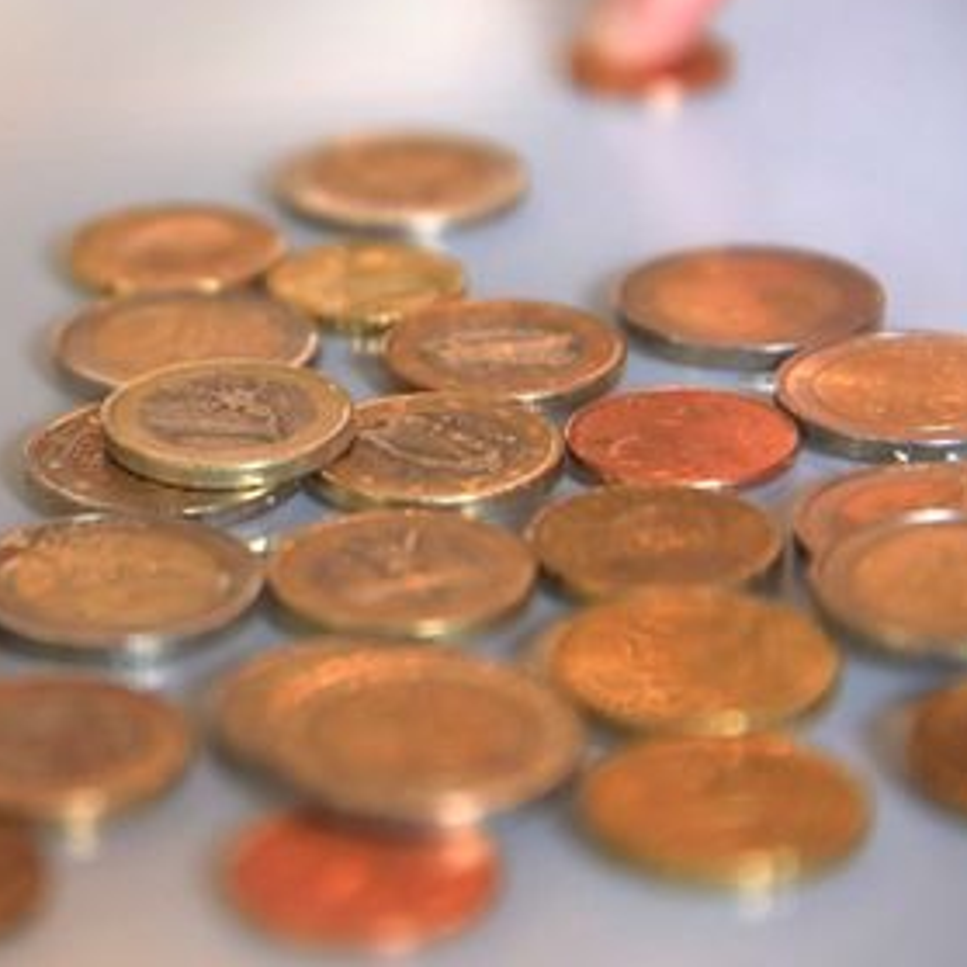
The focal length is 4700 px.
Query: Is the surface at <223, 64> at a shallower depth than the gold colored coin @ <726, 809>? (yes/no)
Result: No
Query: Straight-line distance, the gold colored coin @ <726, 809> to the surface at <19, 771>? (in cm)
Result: 5.6 cm
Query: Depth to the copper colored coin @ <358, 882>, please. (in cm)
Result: 36.5 cm
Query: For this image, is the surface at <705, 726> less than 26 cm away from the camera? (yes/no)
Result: No
